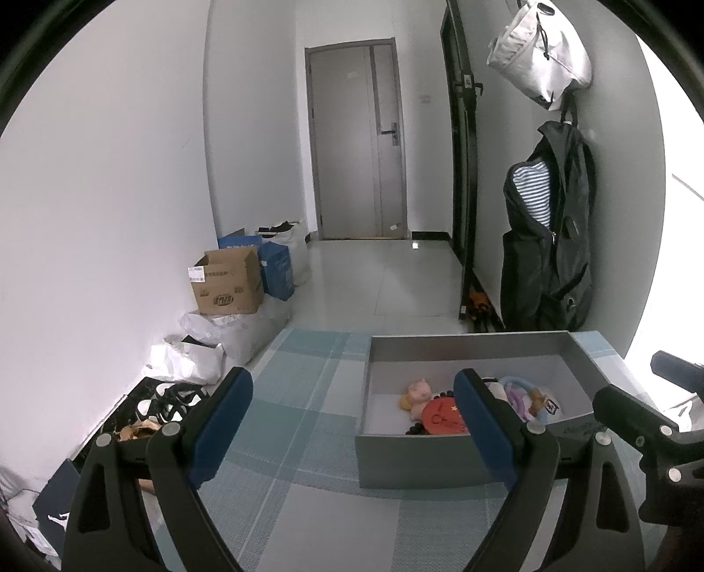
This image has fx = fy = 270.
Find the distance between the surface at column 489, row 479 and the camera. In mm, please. 133 millimeters
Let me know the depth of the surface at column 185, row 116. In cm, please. 79.2 centimeters
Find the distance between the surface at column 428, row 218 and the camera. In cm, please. 228.6 centimeters
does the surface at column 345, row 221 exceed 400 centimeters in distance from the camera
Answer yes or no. no
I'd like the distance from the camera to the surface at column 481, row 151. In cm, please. 100.4 centimeters
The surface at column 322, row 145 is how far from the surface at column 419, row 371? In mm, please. 2451 millimeters
